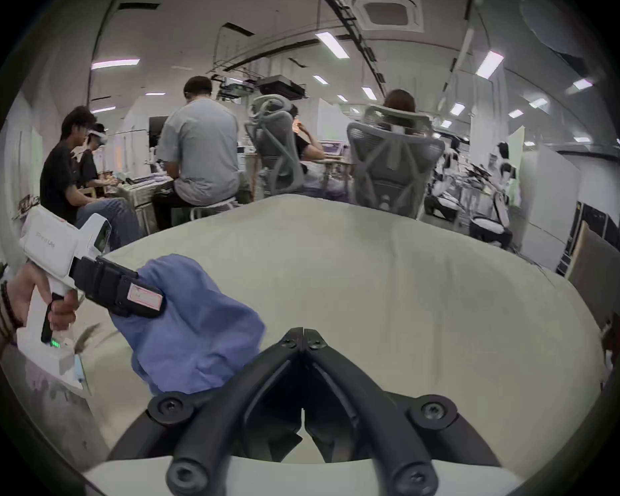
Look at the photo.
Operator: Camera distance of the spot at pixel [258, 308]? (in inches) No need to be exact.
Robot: 12in
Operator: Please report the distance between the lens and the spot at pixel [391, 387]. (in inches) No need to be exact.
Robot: 7in
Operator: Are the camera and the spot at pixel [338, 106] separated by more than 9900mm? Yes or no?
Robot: no
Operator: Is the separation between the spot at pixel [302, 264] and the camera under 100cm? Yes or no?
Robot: yes
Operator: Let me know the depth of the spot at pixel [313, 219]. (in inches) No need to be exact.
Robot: 29in
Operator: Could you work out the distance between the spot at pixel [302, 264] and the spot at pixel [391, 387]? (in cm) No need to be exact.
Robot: 31cm
